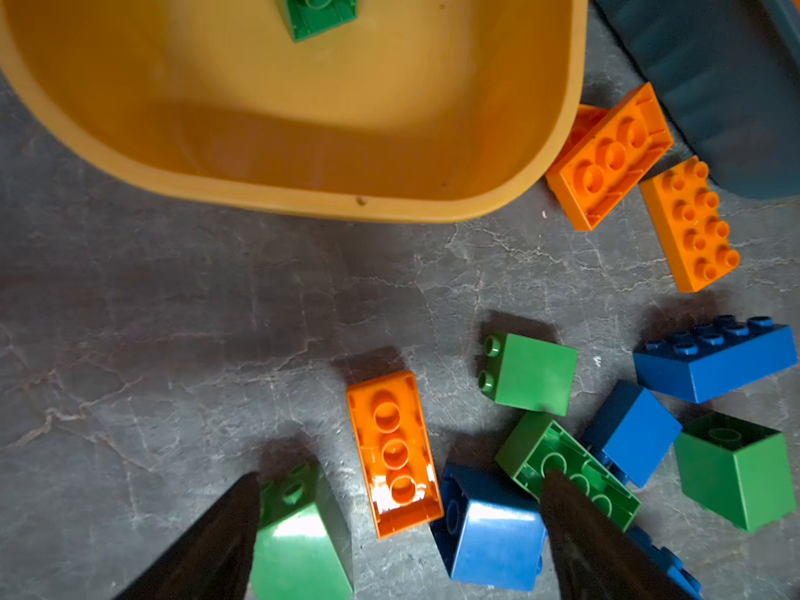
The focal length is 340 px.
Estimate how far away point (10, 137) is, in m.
0.137
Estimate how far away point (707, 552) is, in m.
0.199
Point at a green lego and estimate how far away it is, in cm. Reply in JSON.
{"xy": [732, 455], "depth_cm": 16.3}
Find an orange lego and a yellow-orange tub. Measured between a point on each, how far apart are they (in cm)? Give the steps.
Orange lego: pixel (382, 401), depth ≈ 15.1 cm
Yellow-orange tub: pixel (406, 117), depth ≈ 16.2 cm
Offset across the image ≈ 12.4 cm
Depth offset = 16.2 - 15.1 = 1.1 cm
Straight-line distance = √(offset across the image² + depth offset²) = √(12.4² + 1.1²) = 12.4 cm
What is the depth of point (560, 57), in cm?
11.1
